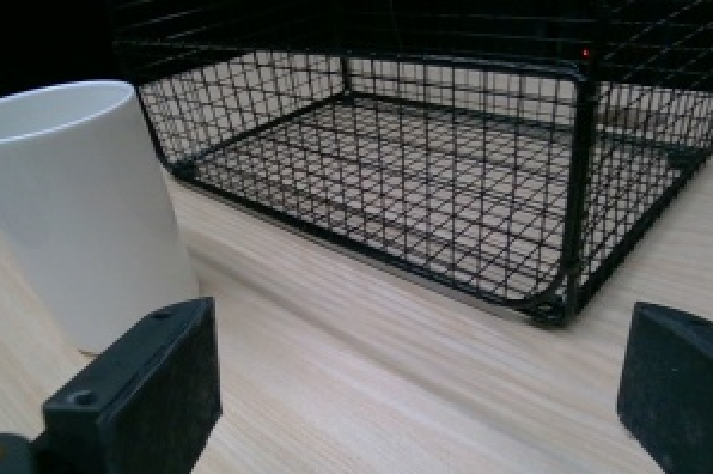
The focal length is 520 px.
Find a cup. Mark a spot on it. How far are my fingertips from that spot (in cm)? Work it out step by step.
Where the fingertips would meet: pixel (408, 317), depth ≈ 11.2 cm
Cup: pixel (68, 202), depth ≈ 18.8 cm
Ahead = object depth − fingertip depth = 18.8 − 11.2 = 7.6 cm
Right of the fingertips ≈ -11.8 cm
Down from the fingertips ≈ -3.7 cm
Total distance = √(ahead² + right² + down²) = √(7.6² + (-11.8)² + (-3.7)²) = 14.5 cm
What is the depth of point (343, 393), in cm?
20.6
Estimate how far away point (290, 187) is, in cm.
35.6
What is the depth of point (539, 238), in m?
0.28
